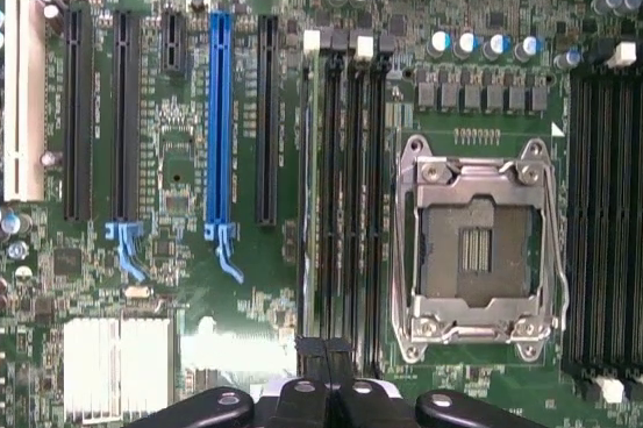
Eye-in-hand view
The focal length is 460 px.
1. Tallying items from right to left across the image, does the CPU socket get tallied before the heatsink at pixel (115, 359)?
yes
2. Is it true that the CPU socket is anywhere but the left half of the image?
yes
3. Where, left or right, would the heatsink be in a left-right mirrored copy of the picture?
right
